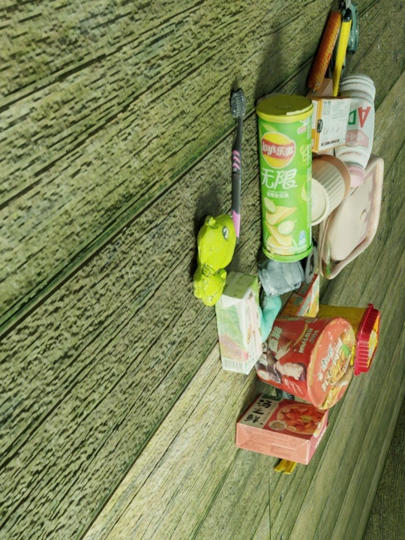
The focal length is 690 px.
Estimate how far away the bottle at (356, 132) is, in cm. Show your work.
Edge pixels: (358, 74), (351, 191)
True size parallel to the image plane ≈ 19.8 cm
Size in pixels = √((358 − 351)² + (191 − 74)²) = 117 px
Depth = focal length × true size / size in pixels = 690 × 19.8 / 117 = 116.8 cm
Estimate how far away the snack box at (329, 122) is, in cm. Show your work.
Edge pixels: (326, 97), (326, 151)
True size parallel to the image plane ≈ 8.1 cm
Size in pixels = 151 − 97 = 54 px
Depth = focal length × true size / size in pixels = 690 × 8.1 / 54 = 103.5 cm
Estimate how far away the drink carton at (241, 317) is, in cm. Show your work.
Edge pixels: (235, 272), (241, 373)
True size parallel to the image plane ≈ 12.8 cm
Size in pixels = √((241 − 235)² + (373 − 272)²) = 101 px
Depth = focal length × true size / size in pixels = 690 × 12.8 / 101 = 87.4 cm
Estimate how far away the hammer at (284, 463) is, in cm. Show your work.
Edge pixels: (286, 392), (284, 473)
True size parallel to the image plane ≈ 14.3 cm
Size in pixels = √((286 − 284)² + (473 − 392)²) = 81 px
Depth = focal length × true size / size in pixels = 690 × 14.3 / 81 = 121.8 cm
